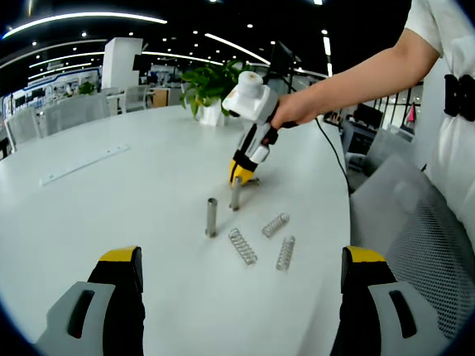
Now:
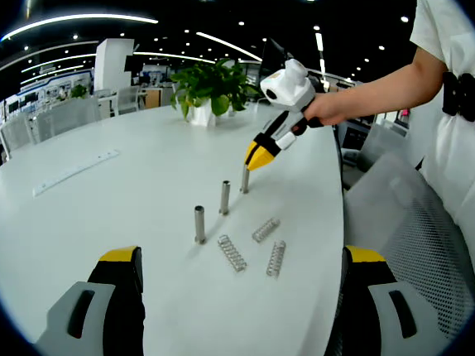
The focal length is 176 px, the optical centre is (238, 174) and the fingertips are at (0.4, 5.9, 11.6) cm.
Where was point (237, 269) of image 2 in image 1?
[247, 262]
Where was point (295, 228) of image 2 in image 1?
[305, 224]
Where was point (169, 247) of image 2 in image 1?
[178, 241]
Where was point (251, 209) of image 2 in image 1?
[261, 205]
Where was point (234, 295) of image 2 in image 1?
[244, 288]
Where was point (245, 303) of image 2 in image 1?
[254, 296]
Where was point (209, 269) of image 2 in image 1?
[218, 263]
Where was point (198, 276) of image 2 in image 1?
[207, 268]
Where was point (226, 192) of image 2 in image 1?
[237, 188]
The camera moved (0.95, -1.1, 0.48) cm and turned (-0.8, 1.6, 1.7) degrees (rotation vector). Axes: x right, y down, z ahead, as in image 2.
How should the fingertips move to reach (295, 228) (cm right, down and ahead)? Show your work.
Same point in image 1: (305, 224)
Lens distortion: small
Without the rotation = (305, 224) rotated by (0.8, -1.6, -1.7) degrees = (301, 219)
Parallax in y = 219 - 228 = -9 px, too small to triangulate
Depth ~ 26.4 cm
Right of the camera ~ 9.3 cm
Down from the camera ~ 8.6 cm
From the fingertips = (right, down, depth) - fingertips = (9.3, 8.6, 26.4) - (0.4, 5.9, 11.6) = (8.9, 2.7, 14.8) cm
Would the fingertips close on that exact spot? no
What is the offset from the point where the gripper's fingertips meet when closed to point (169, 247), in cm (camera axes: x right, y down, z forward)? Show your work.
Same point in image 1: (178, 241)
Lens distortion: too large to triangulate
Depth ~ 20.2 cm
Right of the camera ~ -9.0 cm
Down from the camera ~ 9.6 cm
From the fingertips = (right, down, depth) - fingertips = (-9.0, 9.6, 20.2) - (0.4, 5.9, 11.6) = (-9.4, 3.7, 8.6) cm
Would the fingertips close on that exact spot? no
